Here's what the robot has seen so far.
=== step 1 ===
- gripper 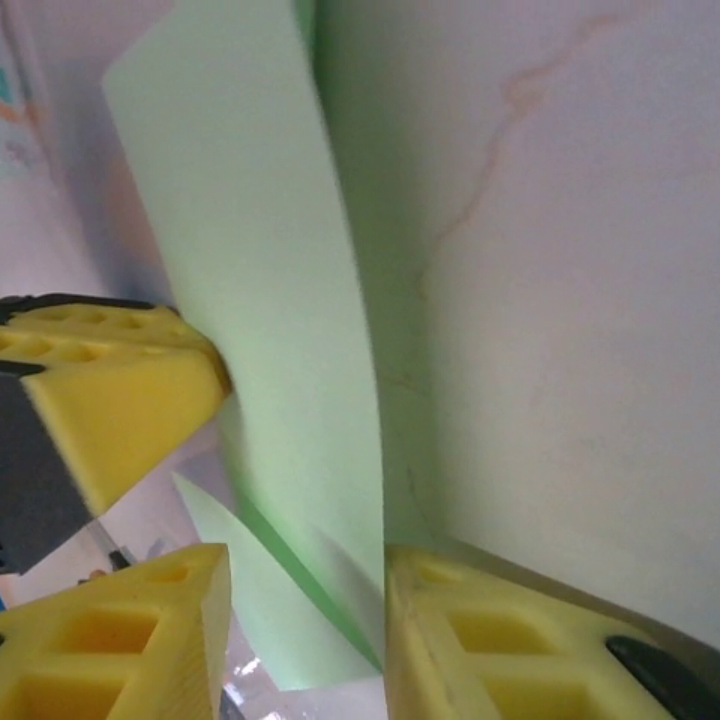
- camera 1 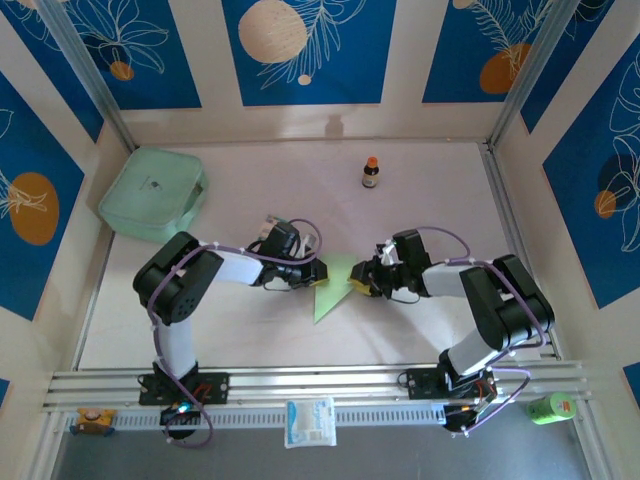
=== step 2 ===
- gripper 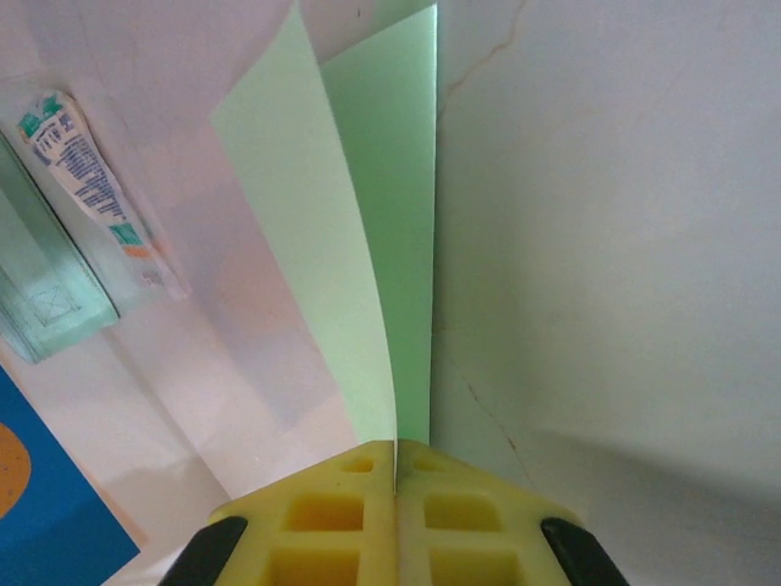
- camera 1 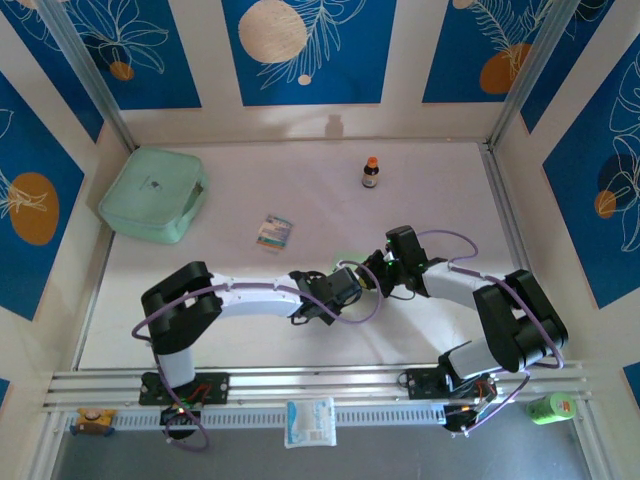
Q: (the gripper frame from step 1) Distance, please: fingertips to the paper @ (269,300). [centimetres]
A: Around 5cm.
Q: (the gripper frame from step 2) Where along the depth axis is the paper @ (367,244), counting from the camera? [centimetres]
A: Around 11cm.
